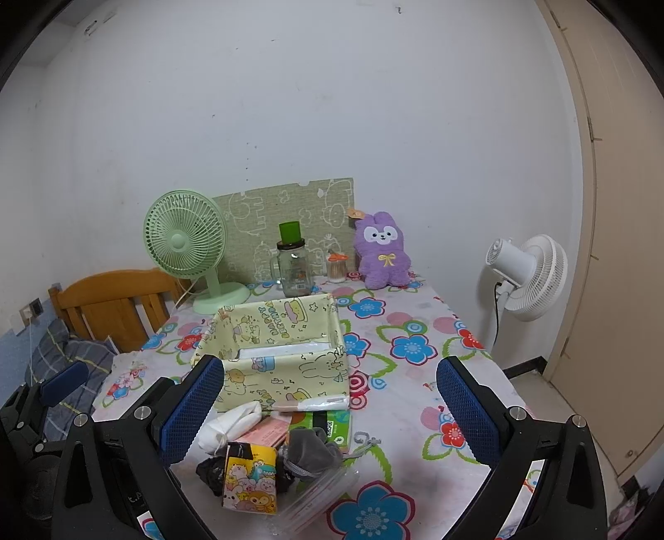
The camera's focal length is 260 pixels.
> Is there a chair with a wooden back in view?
Yes, a wooden chair back is visible on the left.
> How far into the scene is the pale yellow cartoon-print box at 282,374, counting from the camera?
28.7 cm
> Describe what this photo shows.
A table with a floral cover holds a cartoon-print box, a fan, a glass mug, a purple plush toy and a pile of small items, with black gripper jaws in the foreground.
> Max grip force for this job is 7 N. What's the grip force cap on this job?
7 N
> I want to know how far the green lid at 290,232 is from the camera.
59.8 cm
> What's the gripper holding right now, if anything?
Nothing, the jaws are open and empty.
